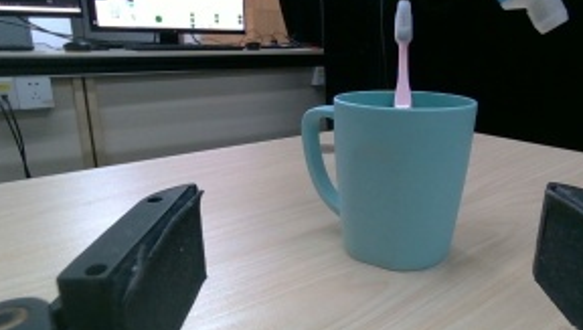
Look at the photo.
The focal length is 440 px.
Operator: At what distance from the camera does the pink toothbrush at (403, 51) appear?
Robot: 0.313 metres.
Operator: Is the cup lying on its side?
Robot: No, the cup is standing upright.
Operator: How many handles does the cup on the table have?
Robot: One handle
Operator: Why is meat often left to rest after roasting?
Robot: Resting lets the juices settle back into the meat, so less runs out when it is carved.
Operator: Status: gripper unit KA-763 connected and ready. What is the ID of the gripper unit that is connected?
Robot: KA-763
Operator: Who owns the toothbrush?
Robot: The photo doesn't show who owns the toothbrush, so I can't tell.
